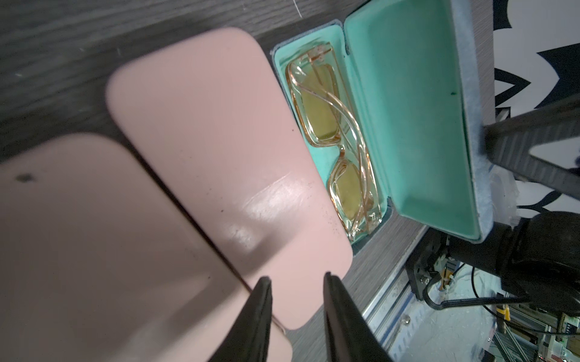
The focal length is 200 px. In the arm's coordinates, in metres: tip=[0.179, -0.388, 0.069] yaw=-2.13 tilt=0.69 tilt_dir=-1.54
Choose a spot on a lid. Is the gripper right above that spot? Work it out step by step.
Lid: at (407, 109)
Spot straight below the gripper: (274, 269)
Error right in the image ≈ 0.095 m
Error up in the image ≈ 0.087 m
Image right, in the arm's axes = (cos(yaw), sin(yaw)) = (cos(-2.13), sin(-2.13)) = (-0.531, -0.848)
Image up, in the arm's axes = (-sin(yaw), cos(yaw)) = (0.848, -0.531)
Move = error right · image right + error up · image up = 0.095 · (-0.531, -0.848) + 0.087 · (0.848, -0.531) = (0.023, -0.127) m
New position = tip + move = (0.179, -0.388) + (0.023, -0.127) = (0.202, -0.515) m
Distance to move = √(0.023² + (-0.127)²) = 0.129 m
Lined up (within 0.02 m)? 0.129 ≥ 0.02, so no
